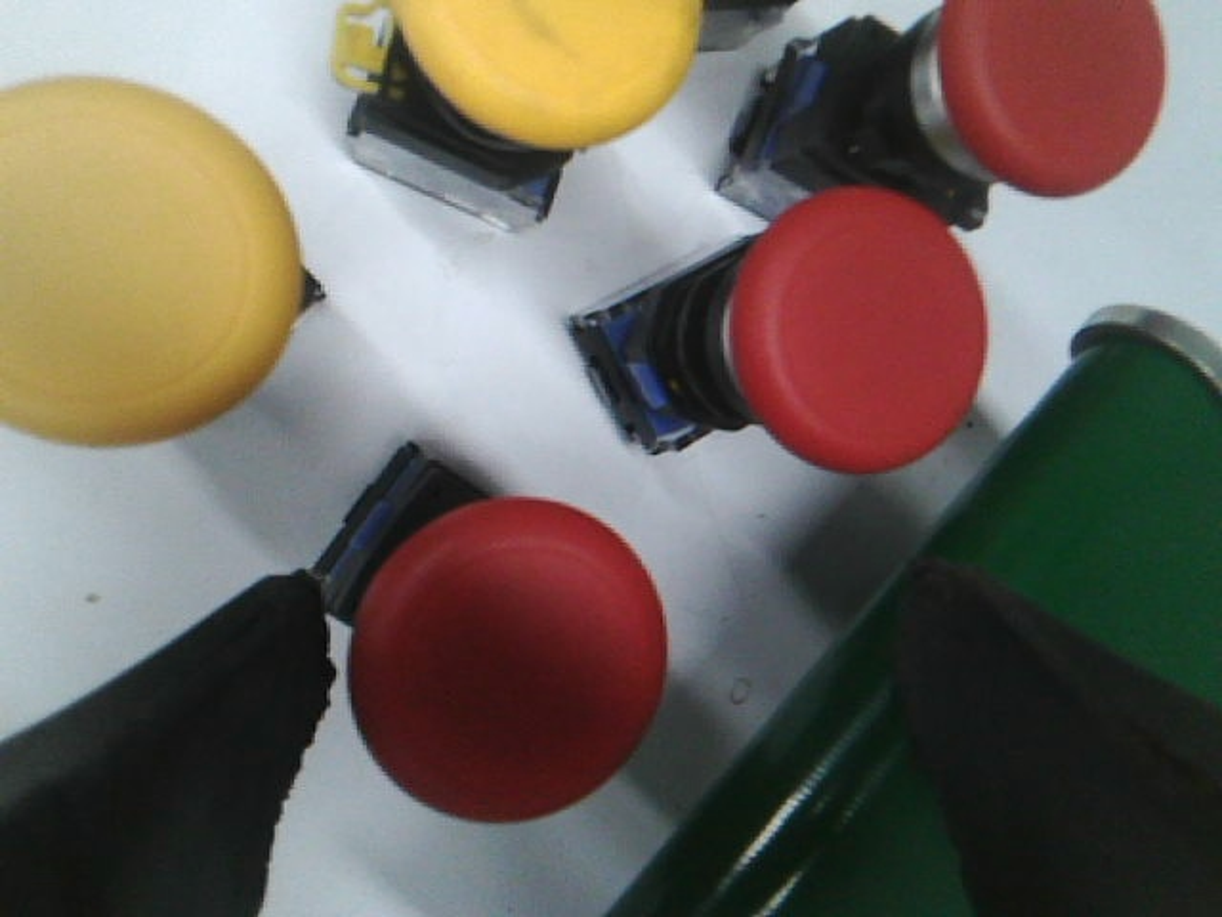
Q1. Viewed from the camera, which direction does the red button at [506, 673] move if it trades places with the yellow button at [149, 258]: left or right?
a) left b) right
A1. a)

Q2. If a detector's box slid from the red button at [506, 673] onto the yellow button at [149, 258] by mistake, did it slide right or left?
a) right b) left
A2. b)

